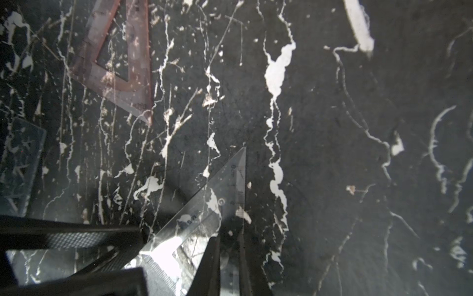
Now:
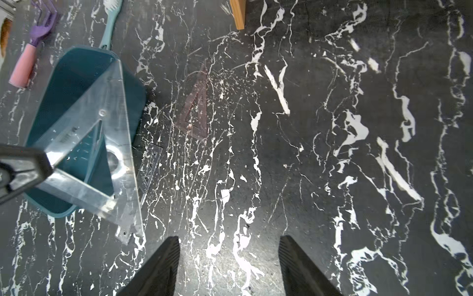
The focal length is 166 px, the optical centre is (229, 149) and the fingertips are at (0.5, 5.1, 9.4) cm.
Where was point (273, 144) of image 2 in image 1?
[323, 133]
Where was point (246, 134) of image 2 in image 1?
[253, 104]
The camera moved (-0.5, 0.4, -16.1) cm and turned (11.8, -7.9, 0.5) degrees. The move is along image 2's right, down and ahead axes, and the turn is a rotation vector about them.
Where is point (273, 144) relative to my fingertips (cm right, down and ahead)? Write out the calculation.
Same point in image 1: (323, 133)
Lens distortion: small
Without the rotation = (323, 133) rotated by (-11.8, 7.9, -0.5) degrees = (356, 166)
Disparity in x = 356 - 273 = 83 px
Pixels from centre = 356 - 229 = 127 px
Depth = (focal length * move right - pixels from centre * move ahead) / disparity = (166 * (-0.5) - 127 * (-16.1)) / 83 = (-83 - (-2044.7)) / 83 = 1961.7 / 83 = 23.6 cm
Right of the camera = (x - centre x) * depth / focal length = (273 - 229) * 23.6 / 166 = 6.3 cm
Down from the camera = (y - centre y) * depth / focal length = (144 - 149) * 23.6 / 166 = -0.7 cm
Offset = (right, down, depth) - fingertips = (6.3, -0.7, 23.6) - (0.5, 5.1, 9.4) = (5.8, -5.8, 14.2) cm
If I closed now, would that point be between the fingertips? no
